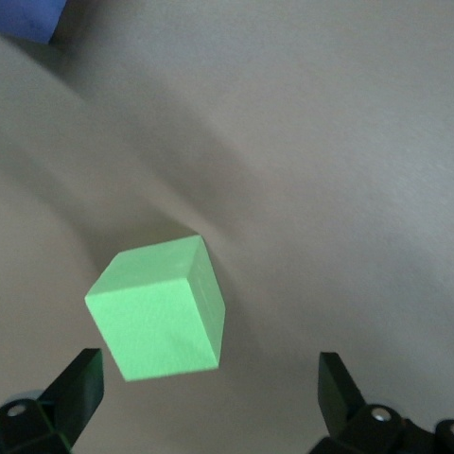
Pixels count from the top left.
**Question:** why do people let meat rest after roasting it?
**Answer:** resting lets the juices settle back into the meat so it stays moist when you cut it.

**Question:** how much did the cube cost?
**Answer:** can't tell from a photo

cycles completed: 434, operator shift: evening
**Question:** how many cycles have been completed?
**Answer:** 434 cycles have been completed.

**Question:** Tell me the end-effector-frame translation to the green block at (159,307). Answer in millimetres. Answer in JSON. Use signs: + is right and down and forward.
**Answer:** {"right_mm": -28, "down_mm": -21, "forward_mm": 25}

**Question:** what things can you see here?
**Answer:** there's a light green cube, part of a blue object in the corner, and two black gripper fingers on a plain greyish surface.

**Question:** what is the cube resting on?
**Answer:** it's sitting on a plain greyish surface.

